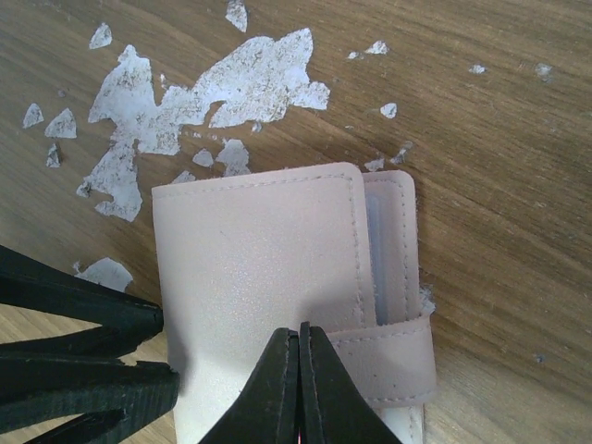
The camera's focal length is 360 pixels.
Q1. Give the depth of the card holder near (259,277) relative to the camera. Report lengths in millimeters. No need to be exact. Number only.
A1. 101

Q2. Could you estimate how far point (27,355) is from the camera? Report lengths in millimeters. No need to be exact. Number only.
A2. 84

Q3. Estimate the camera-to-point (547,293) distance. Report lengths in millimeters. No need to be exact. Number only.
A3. 95

